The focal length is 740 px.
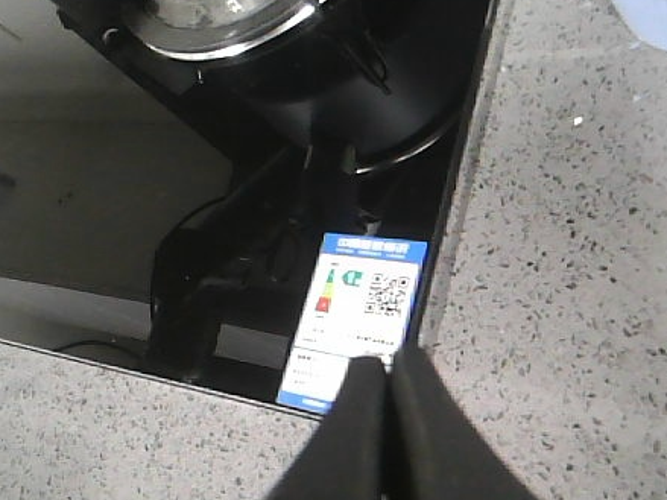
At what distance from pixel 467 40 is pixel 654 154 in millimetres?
93

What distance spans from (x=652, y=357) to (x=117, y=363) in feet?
0.721

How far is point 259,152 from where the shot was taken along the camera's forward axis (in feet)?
1.095

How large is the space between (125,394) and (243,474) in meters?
0.074

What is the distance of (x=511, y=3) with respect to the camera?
0.294 m

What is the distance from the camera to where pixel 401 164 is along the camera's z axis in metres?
0.291

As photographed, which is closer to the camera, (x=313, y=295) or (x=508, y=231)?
(x=508, y=231)

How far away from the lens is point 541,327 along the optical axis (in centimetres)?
24.2

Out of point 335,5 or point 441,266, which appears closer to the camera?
point 441,266

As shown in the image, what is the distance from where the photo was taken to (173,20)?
385mm

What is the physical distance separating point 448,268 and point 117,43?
0.833ft

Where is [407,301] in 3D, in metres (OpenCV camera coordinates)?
(0.027, 0.018, 0.265)

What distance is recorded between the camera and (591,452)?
221 mm

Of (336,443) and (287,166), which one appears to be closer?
(336,443)

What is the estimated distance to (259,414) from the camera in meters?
0.288

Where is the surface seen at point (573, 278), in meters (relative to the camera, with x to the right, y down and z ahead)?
(0.079, 0.010, 0.242)

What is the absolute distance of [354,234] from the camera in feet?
0.949

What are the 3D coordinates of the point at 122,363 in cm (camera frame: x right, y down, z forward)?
(-9.0, 4.8, 33.2)

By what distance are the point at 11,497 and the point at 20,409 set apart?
38 millimetres

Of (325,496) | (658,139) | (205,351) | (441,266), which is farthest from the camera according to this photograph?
(205,351)

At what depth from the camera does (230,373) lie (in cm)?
29.8

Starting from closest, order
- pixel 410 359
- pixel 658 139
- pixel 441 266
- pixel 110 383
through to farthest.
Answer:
pixel 410 359 < pixel 658 139 < pixel 441 266 < pixel 110 383

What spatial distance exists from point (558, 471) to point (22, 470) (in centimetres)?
23.4
